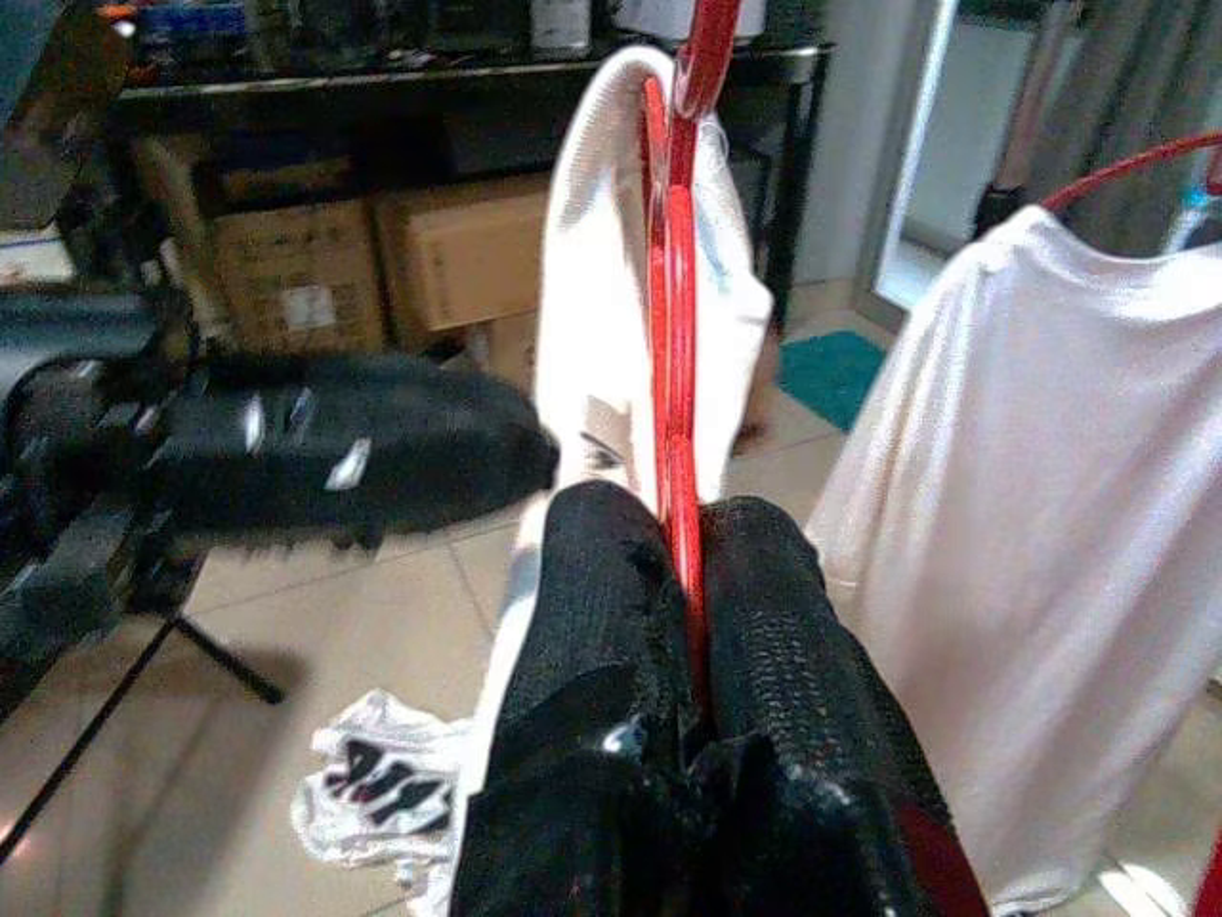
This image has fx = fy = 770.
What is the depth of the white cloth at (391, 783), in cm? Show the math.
True span: about 19.0 cm
Edges: (365, 864), (416, 710)
Apparent span = sqrt((416 - 365)^2 + (864 - 710)^2) = 162 px
Depth = focal length * true span / apparent span = 770 * 19.0 / 162 = 90.3 cm
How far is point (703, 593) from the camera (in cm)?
8.0
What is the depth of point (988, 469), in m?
0.529
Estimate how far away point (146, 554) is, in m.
0.127
